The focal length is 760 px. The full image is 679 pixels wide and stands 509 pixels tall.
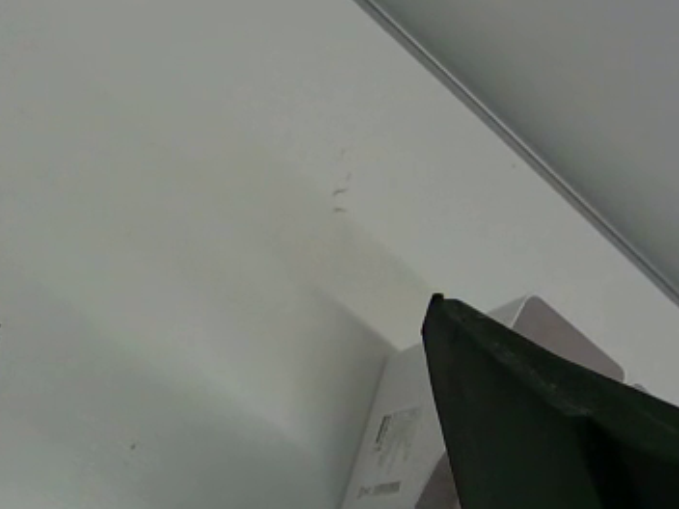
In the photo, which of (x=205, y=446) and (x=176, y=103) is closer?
(x=205, y=446)

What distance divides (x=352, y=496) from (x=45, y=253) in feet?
0.818

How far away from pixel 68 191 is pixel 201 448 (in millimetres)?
180

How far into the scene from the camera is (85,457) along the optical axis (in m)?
0.407

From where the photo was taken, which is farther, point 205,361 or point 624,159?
point 624,159

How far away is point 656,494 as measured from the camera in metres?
0.074

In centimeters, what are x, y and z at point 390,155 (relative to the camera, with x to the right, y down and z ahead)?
(4.3, -8.8, 67.2)

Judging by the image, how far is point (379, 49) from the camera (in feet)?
2.375

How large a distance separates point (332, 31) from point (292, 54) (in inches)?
2.61

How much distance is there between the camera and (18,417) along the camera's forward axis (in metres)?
0.392

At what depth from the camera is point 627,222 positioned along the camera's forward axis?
914 mm

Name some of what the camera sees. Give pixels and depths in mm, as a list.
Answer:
- tray (398,465): 479 mm

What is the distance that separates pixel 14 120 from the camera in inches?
17.89

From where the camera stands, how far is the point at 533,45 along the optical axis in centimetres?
78.2

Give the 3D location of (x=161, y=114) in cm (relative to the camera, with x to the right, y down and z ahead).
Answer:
(-12.8, -10.1, 52.9)

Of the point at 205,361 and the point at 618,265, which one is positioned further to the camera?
the point at 618,265

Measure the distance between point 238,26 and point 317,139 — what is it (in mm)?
115

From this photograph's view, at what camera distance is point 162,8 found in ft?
1.870
